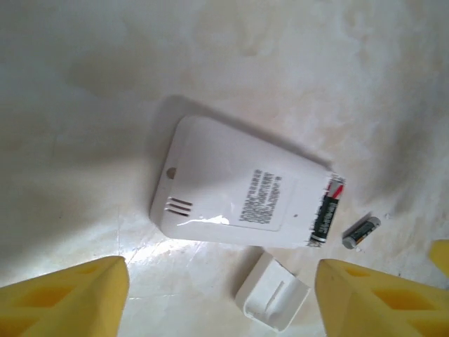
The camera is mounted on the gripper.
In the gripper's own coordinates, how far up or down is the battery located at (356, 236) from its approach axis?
down by 7.3 cm
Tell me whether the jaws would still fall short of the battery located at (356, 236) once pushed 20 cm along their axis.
no
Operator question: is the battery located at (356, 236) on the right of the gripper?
yes
